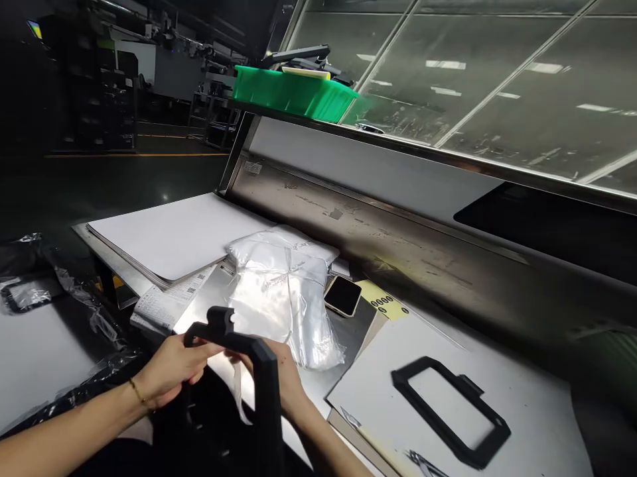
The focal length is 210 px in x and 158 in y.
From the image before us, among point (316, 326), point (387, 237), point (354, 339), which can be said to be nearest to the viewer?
point (316, 326)

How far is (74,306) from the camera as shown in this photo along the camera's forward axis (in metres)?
0.391

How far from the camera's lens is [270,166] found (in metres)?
0.709

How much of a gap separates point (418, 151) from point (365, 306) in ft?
1.508

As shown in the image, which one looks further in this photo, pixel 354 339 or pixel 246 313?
pixel 354 339

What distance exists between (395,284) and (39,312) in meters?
1.043

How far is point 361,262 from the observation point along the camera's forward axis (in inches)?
31.50

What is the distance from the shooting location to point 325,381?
1.326 ft

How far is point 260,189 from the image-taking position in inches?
29.49

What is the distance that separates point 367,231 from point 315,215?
0.156m

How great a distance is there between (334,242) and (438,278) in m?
0.274

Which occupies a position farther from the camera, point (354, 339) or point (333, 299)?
point (333, 299)

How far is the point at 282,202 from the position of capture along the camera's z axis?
74.7 centimetres

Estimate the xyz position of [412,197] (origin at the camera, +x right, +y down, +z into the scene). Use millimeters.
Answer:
(209, -137, 667)

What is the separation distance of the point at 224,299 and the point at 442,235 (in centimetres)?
56.9

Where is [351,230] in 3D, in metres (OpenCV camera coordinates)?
(0.088, -0.034, 0.736)

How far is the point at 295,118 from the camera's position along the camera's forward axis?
0.450 m

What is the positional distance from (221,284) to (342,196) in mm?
478

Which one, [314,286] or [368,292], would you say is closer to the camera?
[314,286]

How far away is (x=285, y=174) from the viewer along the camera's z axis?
27.83 inches

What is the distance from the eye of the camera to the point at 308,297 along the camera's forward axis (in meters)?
0.504

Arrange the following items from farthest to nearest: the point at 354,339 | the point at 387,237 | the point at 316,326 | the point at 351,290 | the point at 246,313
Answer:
the point at 387,237
the point at 351,290
the point at 354,339
the point at 316,326
the point at 246,313

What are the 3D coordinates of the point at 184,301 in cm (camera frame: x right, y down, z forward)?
(-24.8, 17.1, 35.6)
